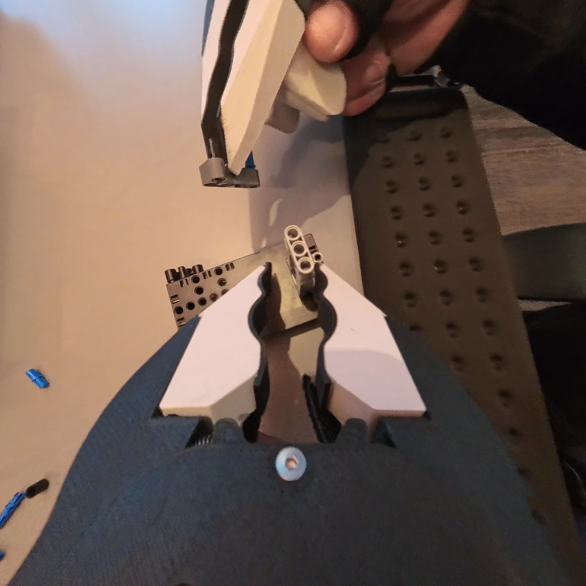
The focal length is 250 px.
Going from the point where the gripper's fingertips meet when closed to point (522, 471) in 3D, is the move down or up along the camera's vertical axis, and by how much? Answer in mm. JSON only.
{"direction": "down", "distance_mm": 120}

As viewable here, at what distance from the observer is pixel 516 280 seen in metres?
0.278

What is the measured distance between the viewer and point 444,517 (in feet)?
0.139

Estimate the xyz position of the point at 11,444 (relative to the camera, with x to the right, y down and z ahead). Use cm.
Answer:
(-19.2, 10.3, 16.8)

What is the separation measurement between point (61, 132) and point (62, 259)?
11.7cm

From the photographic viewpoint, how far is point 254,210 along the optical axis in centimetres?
20.1

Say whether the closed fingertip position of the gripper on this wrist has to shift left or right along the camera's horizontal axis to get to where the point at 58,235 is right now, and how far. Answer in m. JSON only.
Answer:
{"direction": "left", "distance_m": 0.188}

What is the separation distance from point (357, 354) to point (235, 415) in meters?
0.041

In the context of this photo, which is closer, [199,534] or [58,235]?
[199,534]

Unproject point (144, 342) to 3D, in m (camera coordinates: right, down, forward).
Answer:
(-0.109, 0.036, 0.181)

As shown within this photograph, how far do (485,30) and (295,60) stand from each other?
0.136 meters

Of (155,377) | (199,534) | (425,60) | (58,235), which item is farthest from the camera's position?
(58,235)

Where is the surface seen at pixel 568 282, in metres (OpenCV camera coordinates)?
(0.307, -0.012, 0.274)

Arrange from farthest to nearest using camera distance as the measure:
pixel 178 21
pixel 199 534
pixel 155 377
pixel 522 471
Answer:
pixel 178 21
pixel 522 471
pixel 155 377
pixel 199 534

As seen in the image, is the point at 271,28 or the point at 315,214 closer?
the point at 271,28

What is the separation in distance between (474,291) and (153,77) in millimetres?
324

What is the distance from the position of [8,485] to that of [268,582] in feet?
0.788

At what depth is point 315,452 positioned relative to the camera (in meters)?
0.051

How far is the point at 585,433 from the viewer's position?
0.142 metres

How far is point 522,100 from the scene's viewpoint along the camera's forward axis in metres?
0.181

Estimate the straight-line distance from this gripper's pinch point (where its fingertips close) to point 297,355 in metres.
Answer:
0.067

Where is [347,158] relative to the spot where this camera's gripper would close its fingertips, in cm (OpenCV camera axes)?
(4.5, -9.5, 5.1)

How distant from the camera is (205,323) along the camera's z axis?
9.1cm

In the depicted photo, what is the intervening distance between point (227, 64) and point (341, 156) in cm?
12.1

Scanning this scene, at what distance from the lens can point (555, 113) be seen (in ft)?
0.602

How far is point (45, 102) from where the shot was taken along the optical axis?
221mm

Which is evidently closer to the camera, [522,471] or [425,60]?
[522,471]
